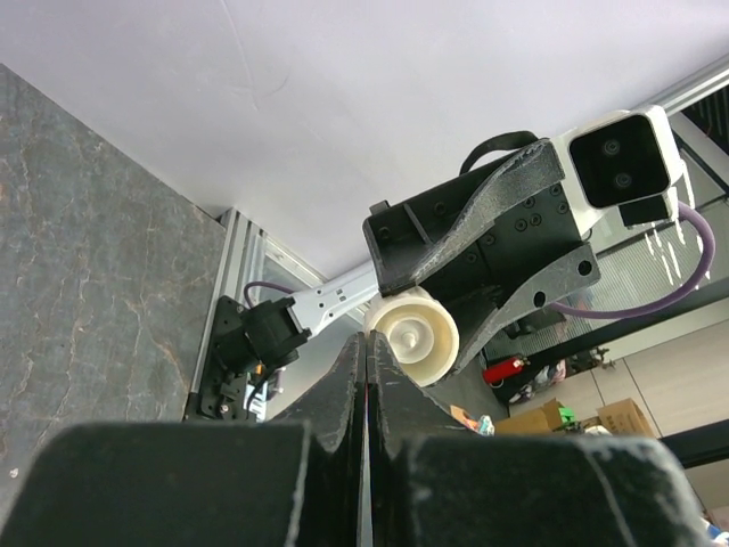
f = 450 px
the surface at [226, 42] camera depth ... 62.6 centimeters.
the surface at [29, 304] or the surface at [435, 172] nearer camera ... The surface at [29, 304].
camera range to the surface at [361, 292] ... 60.3 centimeters.
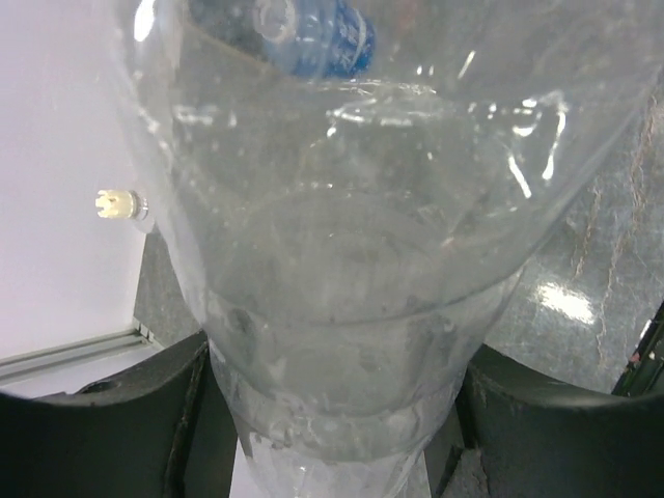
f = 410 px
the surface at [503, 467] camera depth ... 7.1 centimeters.
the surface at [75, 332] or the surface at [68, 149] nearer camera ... The surface at [68, 149].
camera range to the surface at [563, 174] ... 35.3 centimeters.
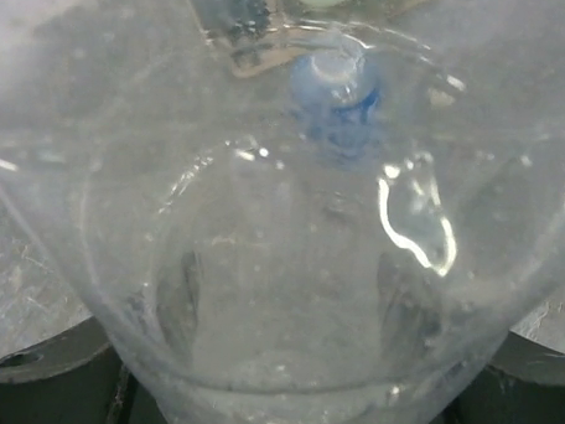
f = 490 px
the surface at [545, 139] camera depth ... 61.5 centimeters.
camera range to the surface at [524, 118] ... 61.1 centimeters.
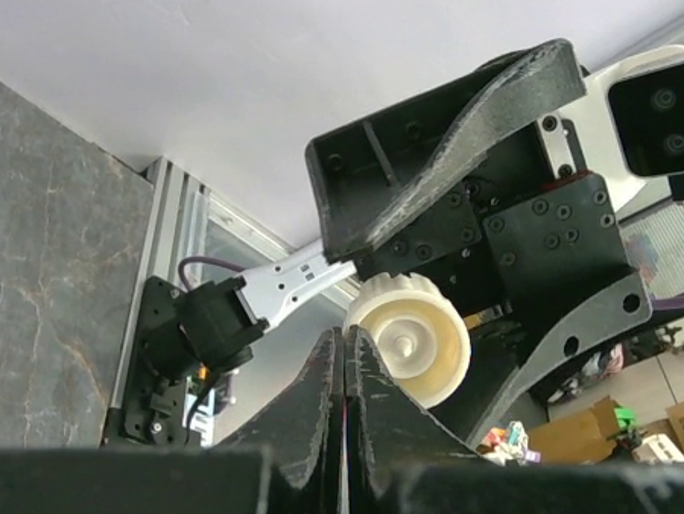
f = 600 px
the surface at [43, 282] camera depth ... 59.2 centimeters.
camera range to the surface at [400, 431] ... 8.4 centimeters.
